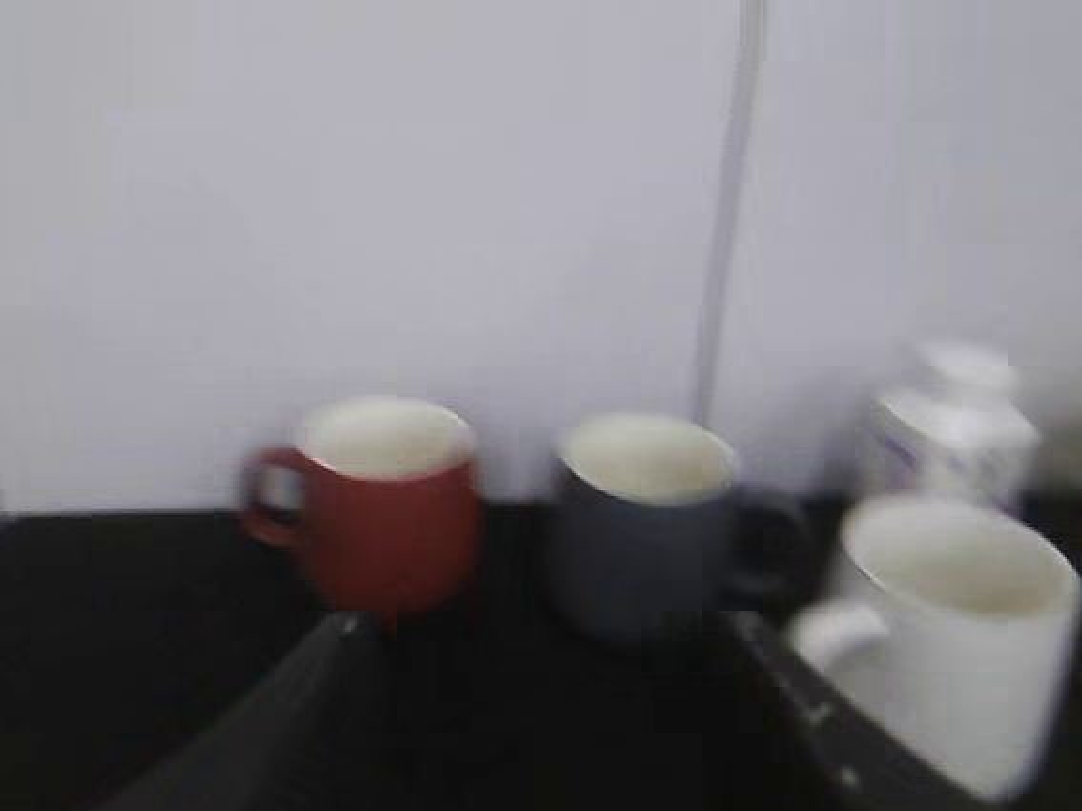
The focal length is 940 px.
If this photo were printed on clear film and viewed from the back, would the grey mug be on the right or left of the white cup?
Right
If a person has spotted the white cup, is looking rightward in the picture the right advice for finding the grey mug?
No
